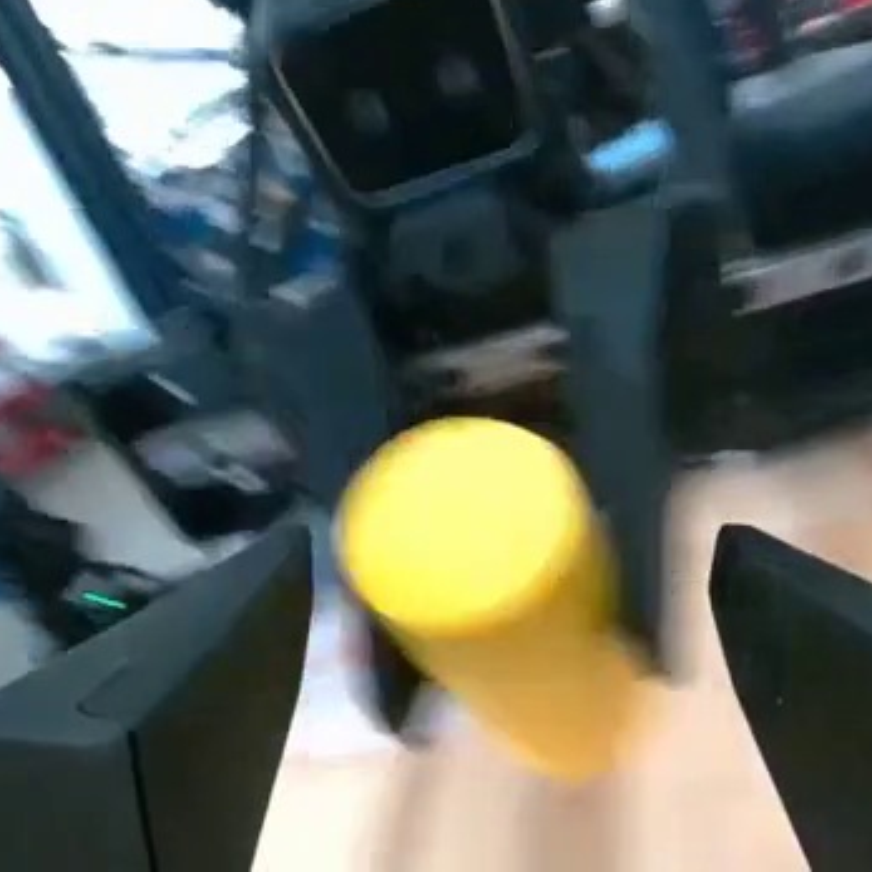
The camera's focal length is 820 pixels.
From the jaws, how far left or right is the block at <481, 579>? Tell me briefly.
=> Probably 0.2 inches to the left.
